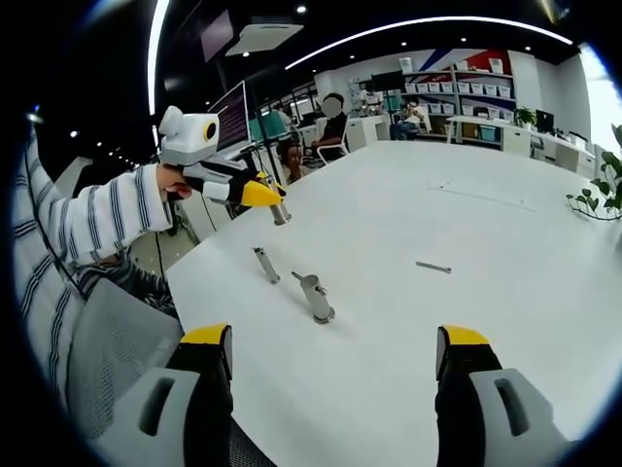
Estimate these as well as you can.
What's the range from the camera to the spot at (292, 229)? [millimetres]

437 mm

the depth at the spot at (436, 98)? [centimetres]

344.9 cm

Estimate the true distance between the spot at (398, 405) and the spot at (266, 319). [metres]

0.192 m

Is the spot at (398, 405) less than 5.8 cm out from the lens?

nope

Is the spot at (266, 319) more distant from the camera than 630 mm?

nope

